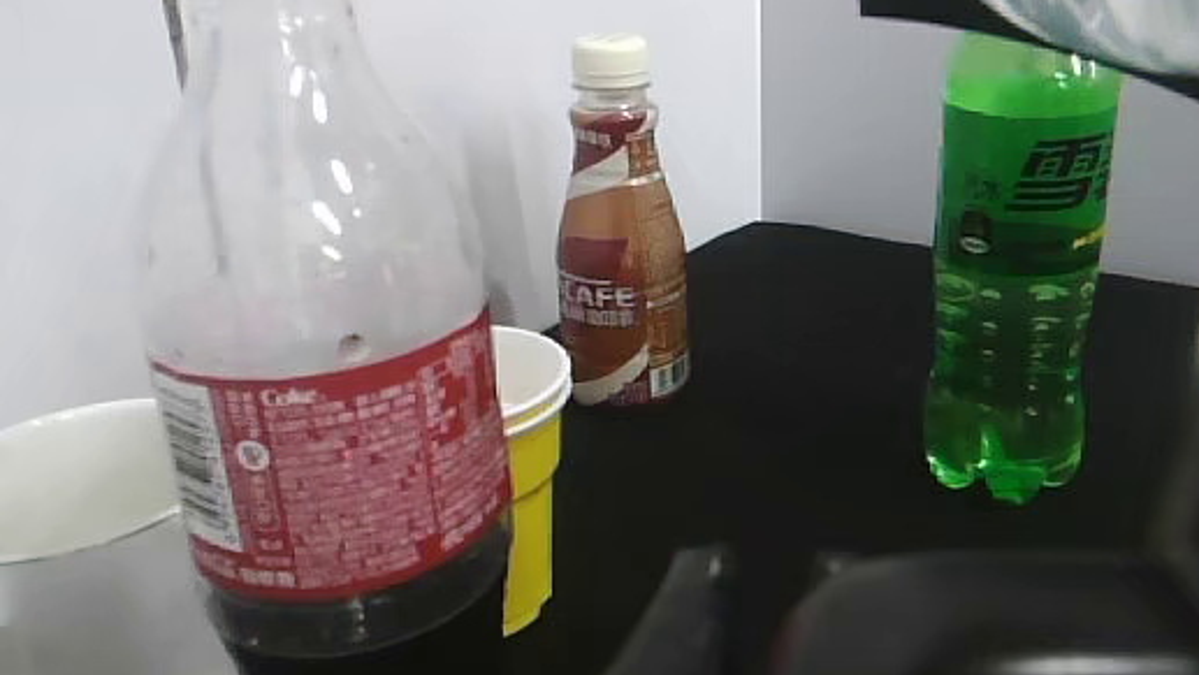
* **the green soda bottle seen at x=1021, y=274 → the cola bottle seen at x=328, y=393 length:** 0.246m.
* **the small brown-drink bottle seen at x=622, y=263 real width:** 0.051m.
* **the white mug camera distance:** 0.275m.
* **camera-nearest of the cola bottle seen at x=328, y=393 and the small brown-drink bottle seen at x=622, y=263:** The cola bottle.
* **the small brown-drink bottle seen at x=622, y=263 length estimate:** 0.158m.
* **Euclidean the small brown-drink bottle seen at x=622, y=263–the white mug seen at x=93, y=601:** 0.251m.
